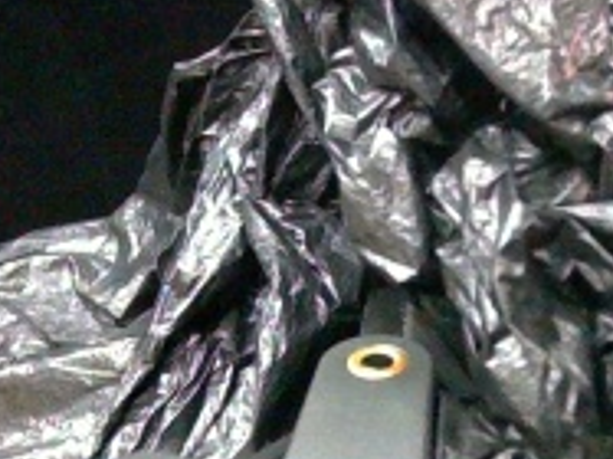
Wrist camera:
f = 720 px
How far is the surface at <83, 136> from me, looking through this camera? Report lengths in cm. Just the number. 109.8
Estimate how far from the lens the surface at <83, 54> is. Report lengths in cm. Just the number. 106.5
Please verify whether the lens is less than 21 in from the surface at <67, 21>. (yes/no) no
